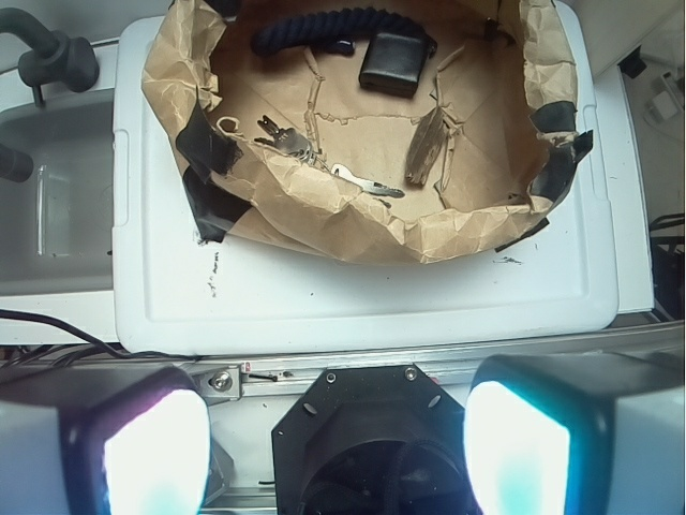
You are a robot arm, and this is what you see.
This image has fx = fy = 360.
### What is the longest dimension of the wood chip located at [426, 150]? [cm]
7 centimeters

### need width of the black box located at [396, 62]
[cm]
4 centimeters

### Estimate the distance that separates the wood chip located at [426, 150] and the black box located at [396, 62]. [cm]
7 centimeters

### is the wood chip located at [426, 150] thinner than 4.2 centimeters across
Yes

